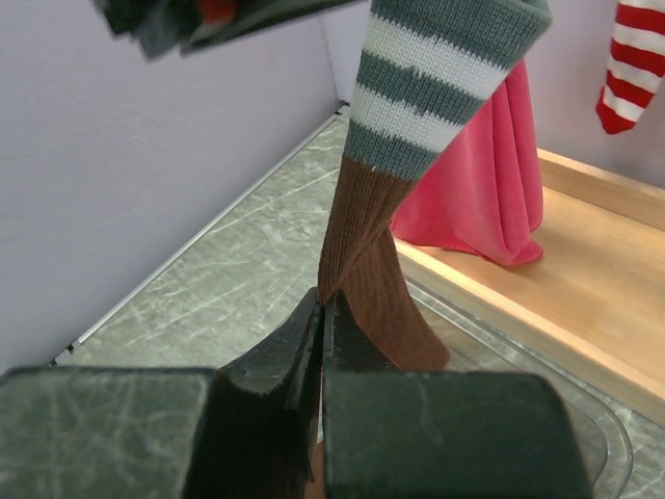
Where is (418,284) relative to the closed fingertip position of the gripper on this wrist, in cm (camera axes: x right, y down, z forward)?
(10.5, 2.8, 37.4)

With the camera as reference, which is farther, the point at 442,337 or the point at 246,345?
the point at 246,345

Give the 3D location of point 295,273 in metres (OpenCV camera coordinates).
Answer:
(-0.063, 0.037, 0.578)

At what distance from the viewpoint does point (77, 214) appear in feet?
1.80

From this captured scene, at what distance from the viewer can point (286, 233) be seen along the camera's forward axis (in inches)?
24.63

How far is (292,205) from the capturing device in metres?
0.66

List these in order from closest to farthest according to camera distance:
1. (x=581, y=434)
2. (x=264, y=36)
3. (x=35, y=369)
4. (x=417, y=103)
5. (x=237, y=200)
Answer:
1. (x=35, y=369)
2. (x=417, y=103)
3. (x=581, y=434)
4. (x=264, y=36)
5. (x=237, y=200)

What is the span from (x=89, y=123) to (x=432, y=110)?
53.5 centimetres

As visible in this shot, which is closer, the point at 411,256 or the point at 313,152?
the point at 411,256

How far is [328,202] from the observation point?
2.111ft

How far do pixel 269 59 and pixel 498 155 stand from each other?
446mm

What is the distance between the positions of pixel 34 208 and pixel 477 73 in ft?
1.90

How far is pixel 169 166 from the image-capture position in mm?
615

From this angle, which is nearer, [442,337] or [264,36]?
[442,337]

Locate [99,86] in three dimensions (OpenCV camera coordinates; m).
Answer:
(-0.299, -0.199, 0.500)

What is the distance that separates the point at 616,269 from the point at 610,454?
0.677 feet

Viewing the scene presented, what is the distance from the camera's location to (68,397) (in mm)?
33

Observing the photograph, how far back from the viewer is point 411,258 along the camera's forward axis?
491 millimetres

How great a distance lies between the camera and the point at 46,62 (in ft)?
1.48

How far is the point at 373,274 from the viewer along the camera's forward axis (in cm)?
15.1

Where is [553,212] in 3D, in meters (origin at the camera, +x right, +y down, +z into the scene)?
(0.282, -0.047, 0.538)

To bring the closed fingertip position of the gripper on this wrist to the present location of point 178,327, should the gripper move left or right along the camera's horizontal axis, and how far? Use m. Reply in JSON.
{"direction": "left", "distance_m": 0.222}

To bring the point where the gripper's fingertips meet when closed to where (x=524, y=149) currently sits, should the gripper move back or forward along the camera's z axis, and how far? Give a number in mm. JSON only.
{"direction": "forward", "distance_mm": 225}

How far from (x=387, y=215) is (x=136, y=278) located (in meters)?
0.63

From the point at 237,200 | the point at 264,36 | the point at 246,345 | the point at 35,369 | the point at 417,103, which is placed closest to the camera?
the point at 35,369

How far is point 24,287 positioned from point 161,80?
0.33 meters

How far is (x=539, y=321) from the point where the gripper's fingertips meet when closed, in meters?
0.34
